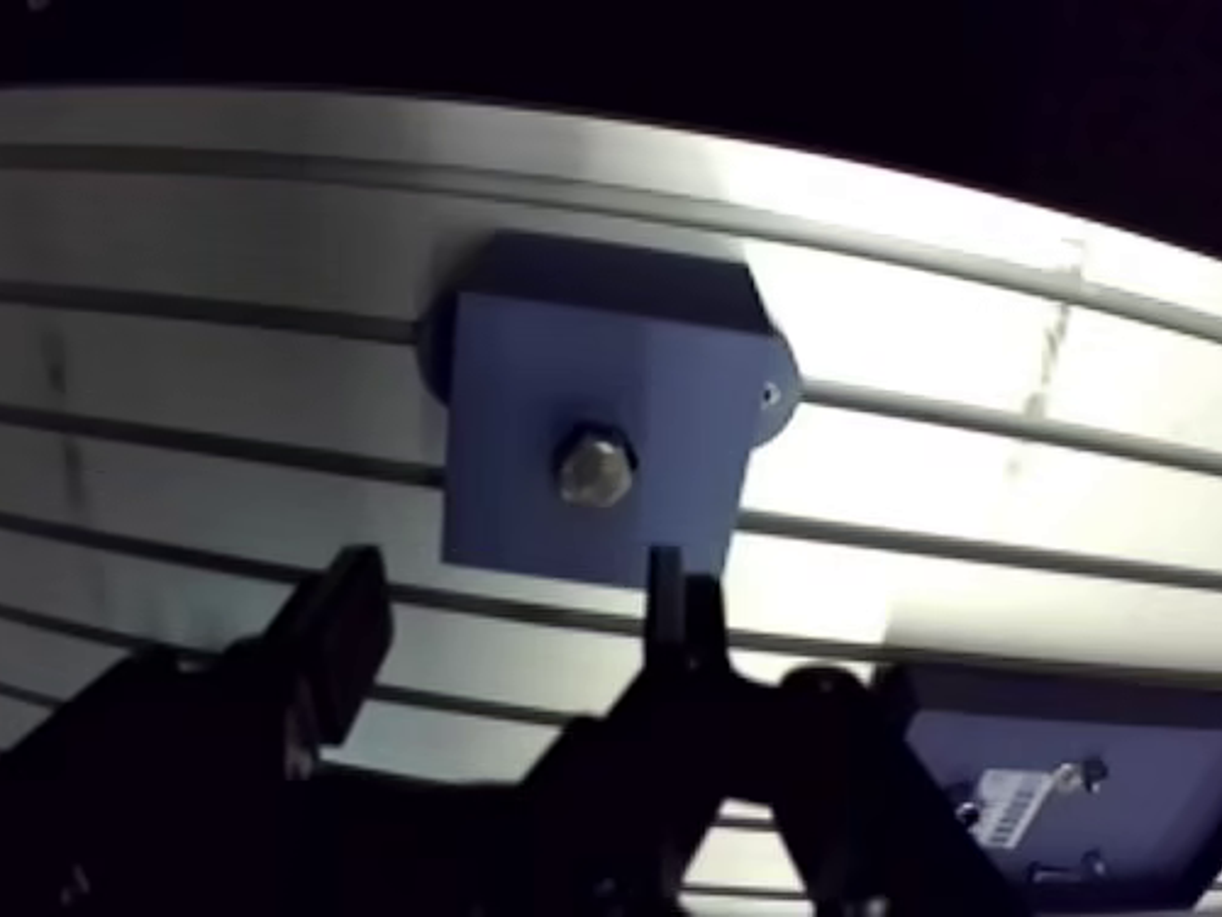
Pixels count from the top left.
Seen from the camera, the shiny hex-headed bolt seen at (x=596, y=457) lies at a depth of 21.7 cm.
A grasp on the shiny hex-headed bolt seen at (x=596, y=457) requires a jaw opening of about 1.8 cm.
